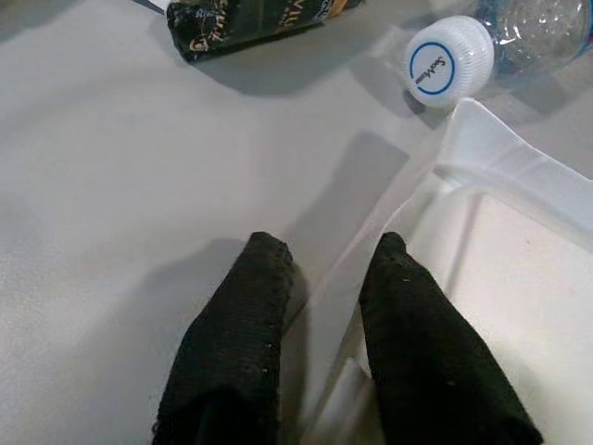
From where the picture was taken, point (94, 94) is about 126 millimeters away.
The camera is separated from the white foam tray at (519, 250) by 122 millimeters.
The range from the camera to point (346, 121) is 159 millimeters.
